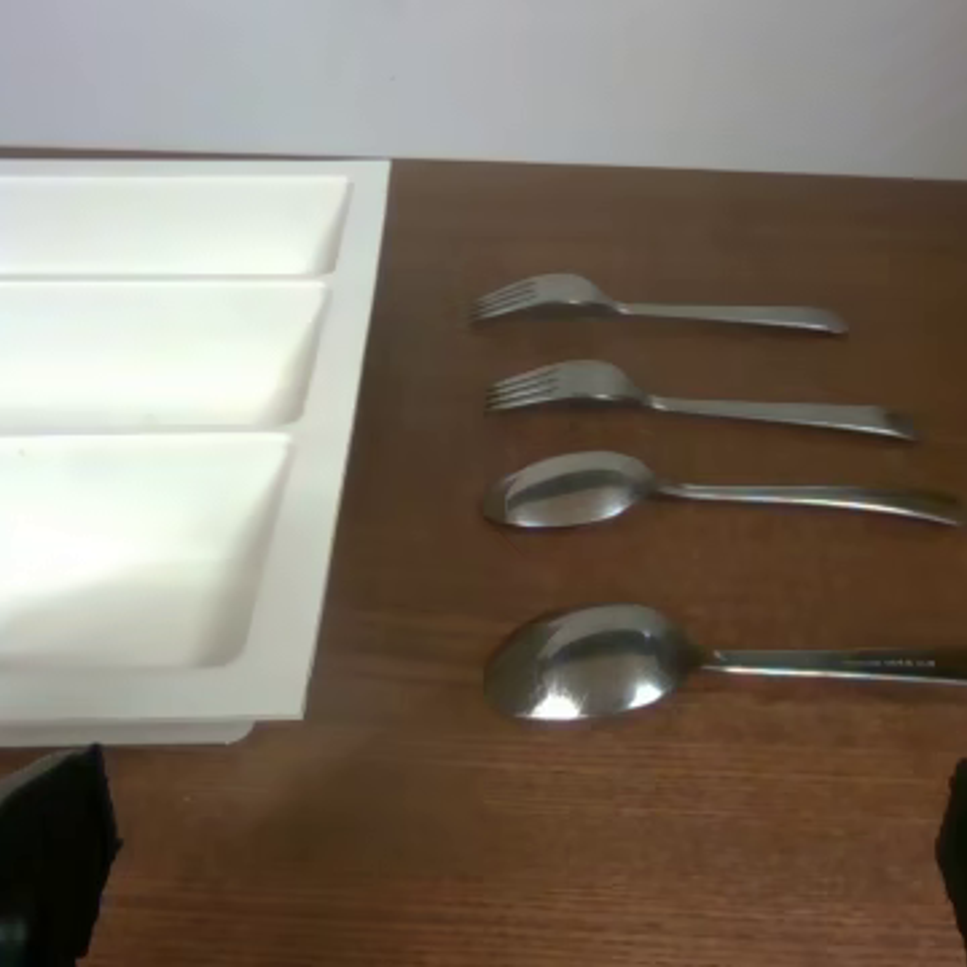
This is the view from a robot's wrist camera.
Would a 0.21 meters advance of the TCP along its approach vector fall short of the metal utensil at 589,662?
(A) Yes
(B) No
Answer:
(B)
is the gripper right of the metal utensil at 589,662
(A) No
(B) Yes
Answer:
(A)
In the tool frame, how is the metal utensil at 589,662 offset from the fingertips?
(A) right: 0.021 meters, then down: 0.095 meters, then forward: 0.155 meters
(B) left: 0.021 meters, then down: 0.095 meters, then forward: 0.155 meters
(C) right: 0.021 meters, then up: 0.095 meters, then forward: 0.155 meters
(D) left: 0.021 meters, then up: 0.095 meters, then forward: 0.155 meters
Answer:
(A)
